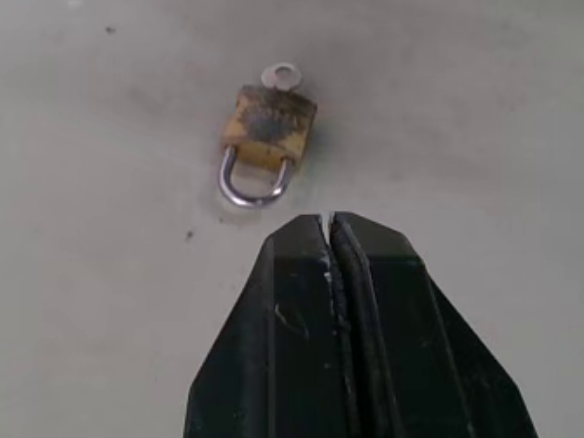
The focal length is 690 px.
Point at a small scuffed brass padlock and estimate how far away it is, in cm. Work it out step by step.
Position in the image: (267, 130)
Edges: (229, 121), (303, 151)
Apparent size = √((303 − 229)² + (151 − 121)²) = 80 px
Real size ≈ 2.3 cm
Distance = focal length × real size ÷ apparent size = 690 × 2.3 ÷ 80 = 19.8 cm
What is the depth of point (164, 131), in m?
0.201
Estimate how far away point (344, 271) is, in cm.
7.9
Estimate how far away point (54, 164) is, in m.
0.190
